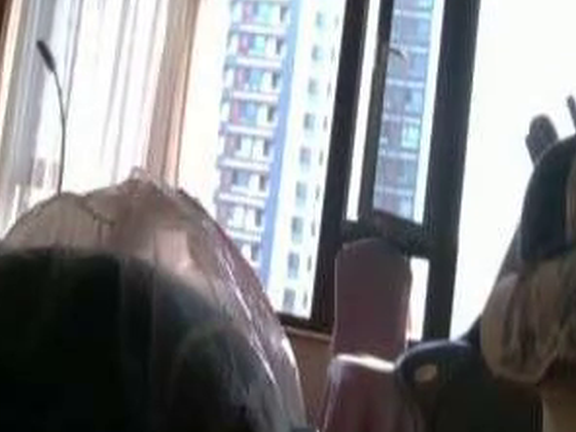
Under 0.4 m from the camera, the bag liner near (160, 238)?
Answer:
Yes.
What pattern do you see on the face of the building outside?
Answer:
It has repeating rows of windows stacked floor above floor.
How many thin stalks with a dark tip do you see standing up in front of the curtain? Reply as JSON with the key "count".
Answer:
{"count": 1}
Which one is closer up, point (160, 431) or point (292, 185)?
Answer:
Point (160, 431).
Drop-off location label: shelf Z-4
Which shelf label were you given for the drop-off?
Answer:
Shelf Z-4
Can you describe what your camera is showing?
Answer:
A tilted, blurry indoor view shows a large dark shape with see-through wrinkled material over it, a pinkish upright object, and a bright window looking out on a tall building.
